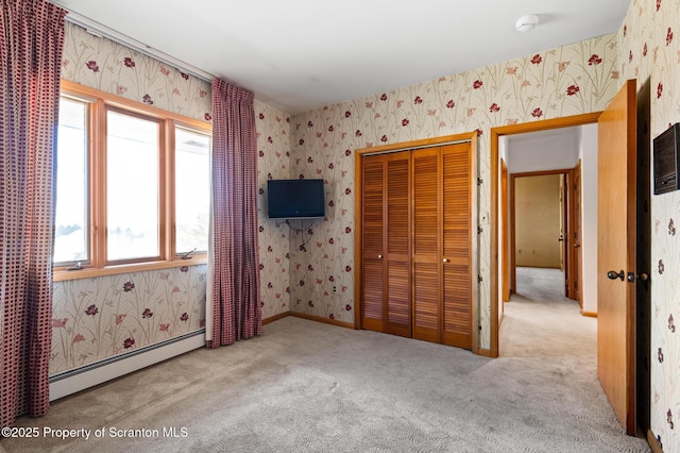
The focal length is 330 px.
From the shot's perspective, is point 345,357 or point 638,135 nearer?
point 638,135

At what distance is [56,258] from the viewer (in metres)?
2.26

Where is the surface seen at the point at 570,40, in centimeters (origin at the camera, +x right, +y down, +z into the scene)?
(181, -146, 259)

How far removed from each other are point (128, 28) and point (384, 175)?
2537mm

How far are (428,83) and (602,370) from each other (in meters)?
2.83

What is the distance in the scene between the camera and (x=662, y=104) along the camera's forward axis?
163cm

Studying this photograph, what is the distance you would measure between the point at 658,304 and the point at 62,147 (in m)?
3.77

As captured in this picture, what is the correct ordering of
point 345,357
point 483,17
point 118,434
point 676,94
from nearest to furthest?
1. point 676,94
2. point 118,434
3. point 483,17
4. point 345,357

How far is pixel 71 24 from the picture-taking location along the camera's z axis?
7.41 feet

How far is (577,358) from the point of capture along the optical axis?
9.44 feet

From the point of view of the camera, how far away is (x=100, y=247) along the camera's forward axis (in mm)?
2465

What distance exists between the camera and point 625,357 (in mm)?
1836

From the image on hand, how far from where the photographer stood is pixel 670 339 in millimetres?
1530

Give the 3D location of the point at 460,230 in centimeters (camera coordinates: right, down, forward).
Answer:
(116, 4, 316)

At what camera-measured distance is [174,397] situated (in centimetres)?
227

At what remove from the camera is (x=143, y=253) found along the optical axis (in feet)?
9.25

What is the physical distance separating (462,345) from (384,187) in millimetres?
1774

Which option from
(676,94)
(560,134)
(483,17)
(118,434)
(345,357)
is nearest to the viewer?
(676,94)

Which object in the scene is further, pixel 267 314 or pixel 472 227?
pixel 267 314

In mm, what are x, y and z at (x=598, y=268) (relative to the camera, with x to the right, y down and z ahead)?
(1950, 316, 2475)

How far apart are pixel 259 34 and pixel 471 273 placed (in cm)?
271

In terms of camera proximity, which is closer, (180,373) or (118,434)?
(118,434)

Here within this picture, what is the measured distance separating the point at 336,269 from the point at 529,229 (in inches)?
294
